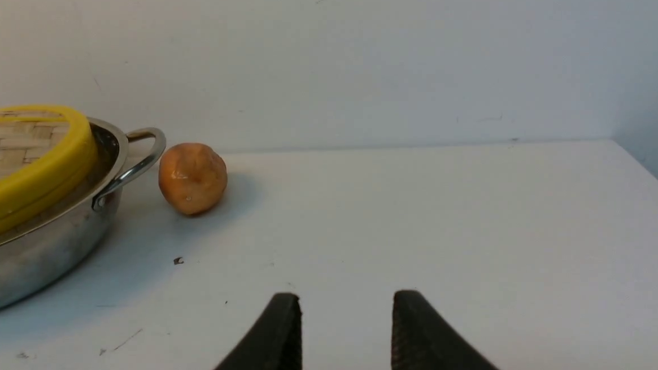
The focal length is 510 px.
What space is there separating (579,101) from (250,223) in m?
0.37

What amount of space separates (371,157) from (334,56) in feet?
0.38

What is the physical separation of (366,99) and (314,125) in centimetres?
6.6

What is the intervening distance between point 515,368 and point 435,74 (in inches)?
12.88

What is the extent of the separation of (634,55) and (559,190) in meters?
0.17

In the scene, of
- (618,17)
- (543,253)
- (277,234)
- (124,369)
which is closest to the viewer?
(124,369)

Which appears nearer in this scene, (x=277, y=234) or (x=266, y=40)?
(x=277, y=234)

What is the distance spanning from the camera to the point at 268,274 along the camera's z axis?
0.40 metres

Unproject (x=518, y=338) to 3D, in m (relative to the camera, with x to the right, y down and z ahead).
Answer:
(0.121, 0.098, 0.327)

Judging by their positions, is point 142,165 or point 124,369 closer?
point 124,369

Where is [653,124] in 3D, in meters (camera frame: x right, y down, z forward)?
(0.348, -0.065, 0.554)

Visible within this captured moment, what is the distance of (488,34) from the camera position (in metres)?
0.52

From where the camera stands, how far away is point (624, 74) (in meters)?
0.53

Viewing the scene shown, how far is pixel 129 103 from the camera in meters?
0.59

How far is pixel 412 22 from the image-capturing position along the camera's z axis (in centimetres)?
51.8

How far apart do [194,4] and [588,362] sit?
18.38 inches

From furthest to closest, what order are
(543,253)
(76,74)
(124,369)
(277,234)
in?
1. (76,74)
2. (277,234)
3. (543,253)
4. (124,369)

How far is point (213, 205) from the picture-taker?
50.6 cm

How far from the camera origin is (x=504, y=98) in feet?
1.81

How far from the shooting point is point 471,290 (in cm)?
37.0

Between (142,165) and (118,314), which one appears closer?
(118,314)

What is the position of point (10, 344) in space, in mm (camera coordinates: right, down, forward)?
(-224, 113, 360)

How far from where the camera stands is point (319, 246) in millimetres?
433
